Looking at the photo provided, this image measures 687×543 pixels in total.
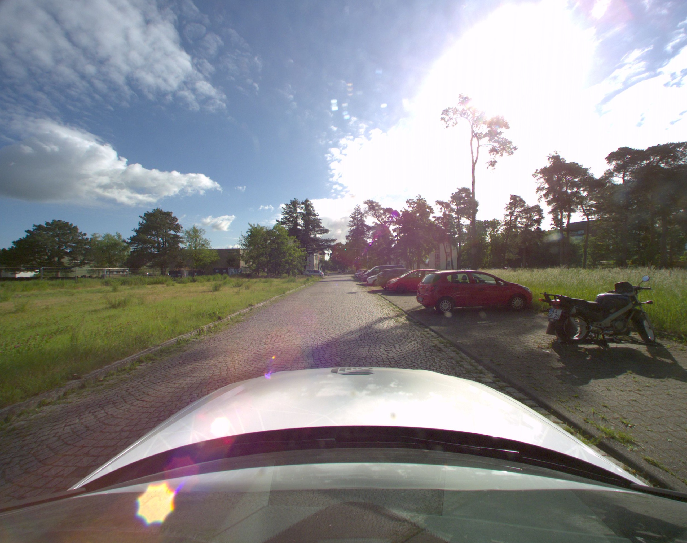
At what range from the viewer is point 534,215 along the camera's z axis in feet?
217

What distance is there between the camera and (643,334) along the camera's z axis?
4.89 m

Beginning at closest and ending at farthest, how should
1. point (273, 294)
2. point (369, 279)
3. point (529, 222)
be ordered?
point (273, 294) → point (369, 279) → point (529, 222)

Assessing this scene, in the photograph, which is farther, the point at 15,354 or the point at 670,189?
the point at 670,189

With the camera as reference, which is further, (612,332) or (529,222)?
(529,222)

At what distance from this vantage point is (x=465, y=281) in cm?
890

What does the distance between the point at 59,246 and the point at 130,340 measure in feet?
326

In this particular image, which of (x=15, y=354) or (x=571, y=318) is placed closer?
(x=15, y=354)

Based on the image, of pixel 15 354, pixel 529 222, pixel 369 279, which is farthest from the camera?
pixel 529 222

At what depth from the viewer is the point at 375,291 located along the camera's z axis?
59.2ft

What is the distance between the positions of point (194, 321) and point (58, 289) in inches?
1053

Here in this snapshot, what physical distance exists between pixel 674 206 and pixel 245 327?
206ft

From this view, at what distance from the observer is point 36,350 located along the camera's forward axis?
4109 mm

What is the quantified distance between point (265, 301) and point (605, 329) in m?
11.8

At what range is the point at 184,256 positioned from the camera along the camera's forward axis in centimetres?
7172

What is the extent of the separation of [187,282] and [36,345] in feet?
87.9

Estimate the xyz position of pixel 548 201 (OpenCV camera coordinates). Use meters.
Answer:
(33.57, -11.27, 43.03)

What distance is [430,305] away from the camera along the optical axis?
8.78 metres

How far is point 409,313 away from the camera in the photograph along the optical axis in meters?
8.96

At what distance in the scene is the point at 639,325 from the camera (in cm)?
493

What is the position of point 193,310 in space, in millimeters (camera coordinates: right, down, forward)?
(-5569, 1446, 9266)

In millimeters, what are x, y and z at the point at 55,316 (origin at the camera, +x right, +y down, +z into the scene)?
(-9768, 1543, 8584)

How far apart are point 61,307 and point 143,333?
30.7ft
